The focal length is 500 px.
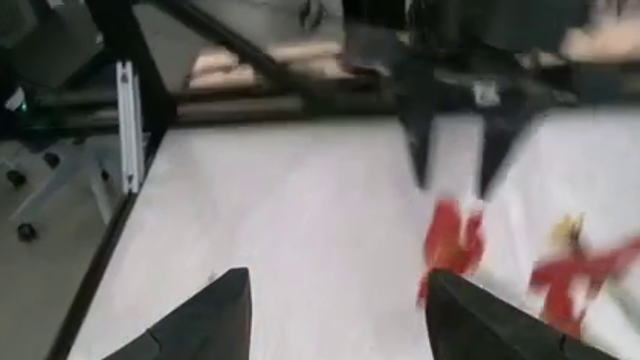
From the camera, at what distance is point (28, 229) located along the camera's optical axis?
1.742 m

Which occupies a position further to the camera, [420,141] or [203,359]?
[420,141]

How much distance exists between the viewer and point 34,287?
1585 millimetres

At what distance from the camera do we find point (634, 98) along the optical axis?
56.7 centimetres

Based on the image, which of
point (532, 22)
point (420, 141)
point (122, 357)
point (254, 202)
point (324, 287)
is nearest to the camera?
point (122, 357)

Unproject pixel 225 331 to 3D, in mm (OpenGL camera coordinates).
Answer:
(-15, -25, -78)

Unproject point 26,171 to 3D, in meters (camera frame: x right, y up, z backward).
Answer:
(-1.240, 0.036, -2.020)

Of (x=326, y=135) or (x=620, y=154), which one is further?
(x=326, y=135)

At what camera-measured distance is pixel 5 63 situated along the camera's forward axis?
0.662 meters

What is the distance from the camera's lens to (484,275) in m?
0.442

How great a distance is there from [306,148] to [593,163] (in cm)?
30.5

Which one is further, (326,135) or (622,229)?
(326,135)

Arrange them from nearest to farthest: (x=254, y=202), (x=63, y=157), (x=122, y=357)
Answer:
(x=122, y=357) → (x=254, y=202) → (x=63, y=157)

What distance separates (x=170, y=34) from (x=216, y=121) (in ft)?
0.396

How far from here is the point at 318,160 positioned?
0.579 metres

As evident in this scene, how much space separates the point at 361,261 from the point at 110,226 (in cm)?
28.9

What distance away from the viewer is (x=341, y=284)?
455 millimetres

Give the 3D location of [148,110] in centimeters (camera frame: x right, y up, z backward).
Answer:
(-21.9, 8.8, -62.5)

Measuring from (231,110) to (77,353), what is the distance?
34.2 centimetres

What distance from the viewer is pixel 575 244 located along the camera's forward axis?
453mm

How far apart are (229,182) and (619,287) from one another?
0.396 m

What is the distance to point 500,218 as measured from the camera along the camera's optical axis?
485 mm

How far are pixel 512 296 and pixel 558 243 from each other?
74 mm
